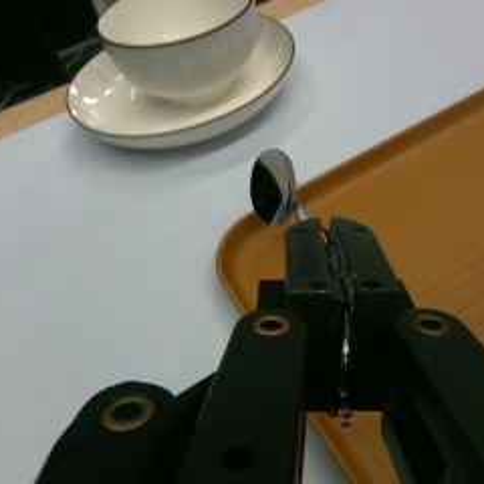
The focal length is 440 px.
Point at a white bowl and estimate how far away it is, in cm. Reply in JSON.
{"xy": [178, 43], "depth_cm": 27.5}
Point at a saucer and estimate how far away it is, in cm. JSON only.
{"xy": [134, 119], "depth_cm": 34.2}
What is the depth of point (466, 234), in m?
0.23
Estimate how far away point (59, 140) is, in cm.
35.8
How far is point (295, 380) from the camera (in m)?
0.06
